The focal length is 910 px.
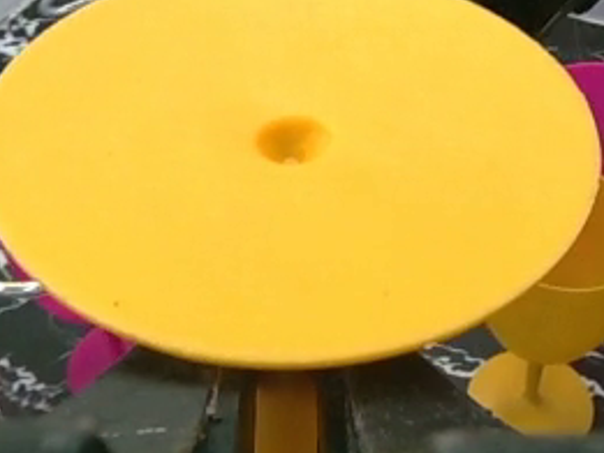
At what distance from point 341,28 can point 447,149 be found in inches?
1.10

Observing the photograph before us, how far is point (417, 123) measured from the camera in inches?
4.22

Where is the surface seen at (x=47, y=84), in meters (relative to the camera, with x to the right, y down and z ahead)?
(-0.031, -0.017, 0.109)

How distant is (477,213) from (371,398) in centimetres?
2.3

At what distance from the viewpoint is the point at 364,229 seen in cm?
9.4

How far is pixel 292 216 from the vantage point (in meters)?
0.10

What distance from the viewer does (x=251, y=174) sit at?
100 mm

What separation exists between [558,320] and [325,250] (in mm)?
363

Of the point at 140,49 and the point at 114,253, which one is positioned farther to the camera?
the point at 140,49

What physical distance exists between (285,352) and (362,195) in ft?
0.07

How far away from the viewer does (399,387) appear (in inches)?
3.54

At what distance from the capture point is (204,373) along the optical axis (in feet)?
0.30

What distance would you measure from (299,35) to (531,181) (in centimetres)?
3.9

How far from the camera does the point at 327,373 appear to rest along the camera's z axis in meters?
0.10

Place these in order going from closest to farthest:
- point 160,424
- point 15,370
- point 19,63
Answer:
1. point 160,424
2. point 19,63
3. point 15,370

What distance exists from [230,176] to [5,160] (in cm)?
2.5

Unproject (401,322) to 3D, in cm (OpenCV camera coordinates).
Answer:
(0.9, 0.9, 8.6)

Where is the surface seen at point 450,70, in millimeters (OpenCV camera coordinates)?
(19, -20, 114)

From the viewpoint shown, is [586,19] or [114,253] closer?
[114,253]

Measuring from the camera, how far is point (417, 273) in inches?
3.55

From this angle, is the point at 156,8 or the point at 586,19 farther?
the point at 586,19

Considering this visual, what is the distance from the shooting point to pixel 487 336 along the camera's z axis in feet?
1.95

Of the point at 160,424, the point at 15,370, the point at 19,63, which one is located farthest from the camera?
the point at 15,370
